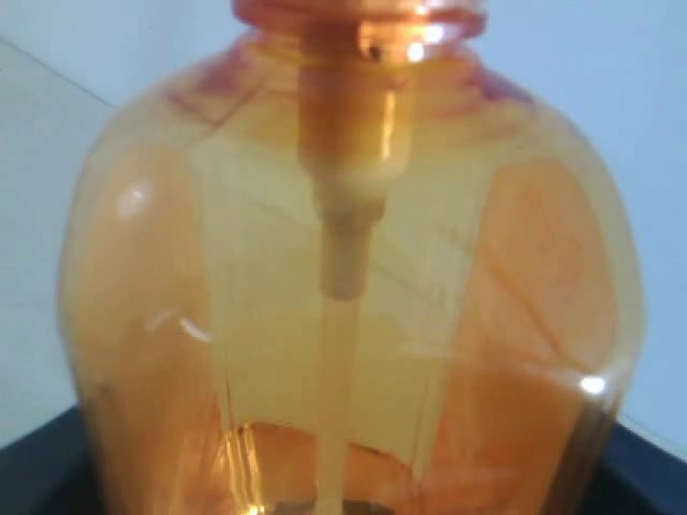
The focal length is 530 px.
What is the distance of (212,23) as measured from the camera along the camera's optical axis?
47.6cm

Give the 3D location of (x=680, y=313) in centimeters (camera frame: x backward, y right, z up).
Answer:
(-46.1, 29.1, -6.8)

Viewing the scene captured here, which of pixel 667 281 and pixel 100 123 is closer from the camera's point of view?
pixel 667 281

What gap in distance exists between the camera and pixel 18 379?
1.183ft

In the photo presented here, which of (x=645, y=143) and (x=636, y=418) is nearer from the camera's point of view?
(x=645, y=143)

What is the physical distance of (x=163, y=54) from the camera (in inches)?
20.34

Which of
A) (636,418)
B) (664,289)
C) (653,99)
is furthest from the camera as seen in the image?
(636,418)

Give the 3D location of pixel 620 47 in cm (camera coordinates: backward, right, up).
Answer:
(-36.1, 18.9, 12.7)

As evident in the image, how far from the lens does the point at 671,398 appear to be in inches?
20.39

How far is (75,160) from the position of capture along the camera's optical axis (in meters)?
0.519

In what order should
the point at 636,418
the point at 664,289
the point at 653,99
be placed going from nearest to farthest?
the point at 653,99 < the point at 664,289 < the point at 636,418

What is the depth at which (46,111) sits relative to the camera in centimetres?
55.1

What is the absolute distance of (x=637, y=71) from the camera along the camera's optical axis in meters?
0.366

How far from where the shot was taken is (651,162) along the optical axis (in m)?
0.398

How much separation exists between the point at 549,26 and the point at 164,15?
1.100 ft

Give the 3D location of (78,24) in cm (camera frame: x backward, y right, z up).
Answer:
(-54.0, -26.6, 21.3)

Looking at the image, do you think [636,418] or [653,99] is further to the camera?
[636,418]

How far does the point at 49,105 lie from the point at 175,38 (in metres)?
0.167

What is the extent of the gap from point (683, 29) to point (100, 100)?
0.545 metres

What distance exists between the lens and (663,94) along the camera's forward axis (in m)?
0.368

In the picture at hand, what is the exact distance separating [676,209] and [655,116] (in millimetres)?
80

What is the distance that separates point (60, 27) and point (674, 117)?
0.569 meters
